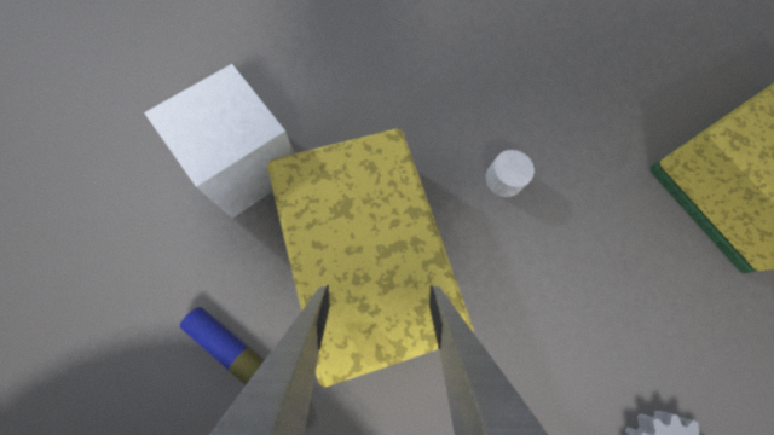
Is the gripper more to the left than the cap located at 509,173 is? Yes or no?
Yes.
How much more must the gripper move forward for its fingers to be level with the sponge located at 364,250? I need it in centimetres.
Roughly 1.6 centimetres.
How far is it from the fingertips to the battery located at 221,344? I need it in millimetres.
Roughly 65 millimetres.
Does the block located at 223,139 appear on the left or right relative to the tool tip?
Left.
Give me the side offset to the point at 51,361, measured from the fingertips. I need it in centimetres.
12.8 centimetres left.
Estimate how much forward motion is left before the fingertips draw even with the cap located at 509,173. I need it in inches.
Roughly 2.1 inches.
